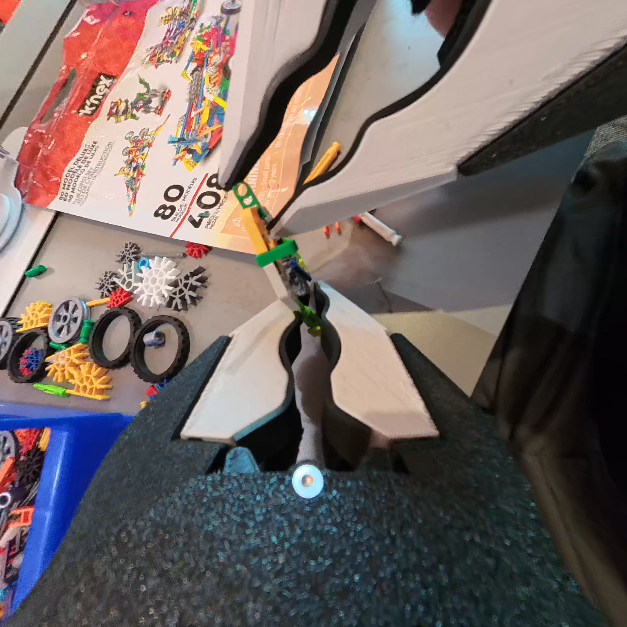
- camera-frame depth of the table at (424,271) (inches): 5.4
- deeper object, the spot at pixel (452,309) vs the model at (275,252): spot at pixel (452,309)
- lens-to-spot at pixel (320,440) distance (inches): 5.4
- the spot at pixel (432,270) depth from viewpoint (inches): 5.4
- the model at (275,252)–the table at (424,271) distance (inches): 3.4
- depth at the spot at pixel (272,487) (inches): 2.0
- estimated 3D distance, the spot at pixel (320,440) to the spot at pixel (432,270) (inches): 4.2
